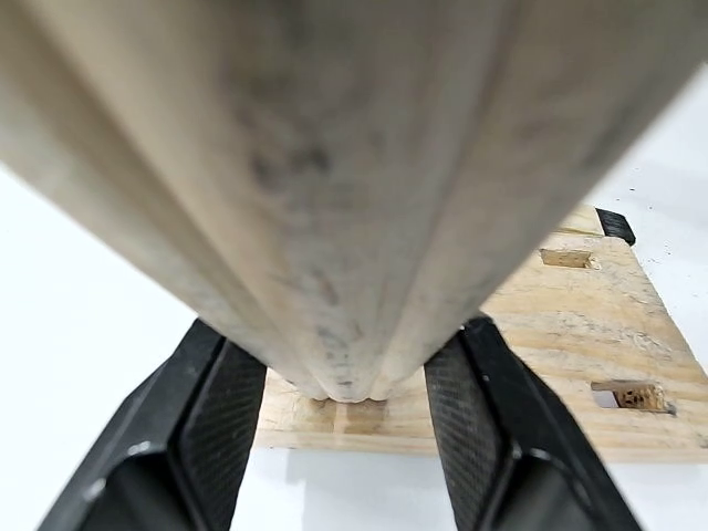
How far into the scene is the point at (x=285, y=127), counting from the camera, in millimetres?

44

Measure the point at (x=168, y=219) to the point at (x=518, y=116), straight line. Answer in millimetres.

49

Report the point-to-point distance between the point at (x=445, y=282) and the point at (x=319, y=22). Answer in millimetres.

44

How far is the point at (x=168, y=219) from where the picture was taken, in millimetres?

48

